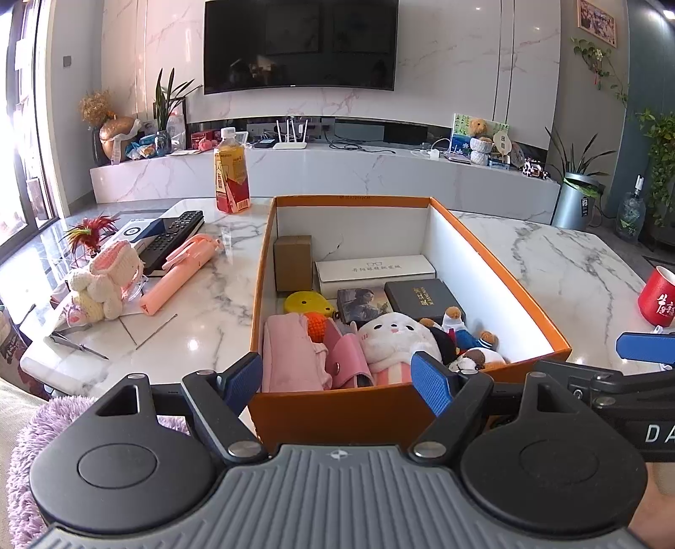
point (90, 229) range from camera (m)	0.56
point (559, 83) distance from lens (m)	1.47
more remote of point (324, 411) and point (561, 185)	point (561, 185)
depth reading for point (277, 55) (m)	1.52
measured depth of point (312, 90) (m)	1.73
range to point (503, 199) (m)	1.78
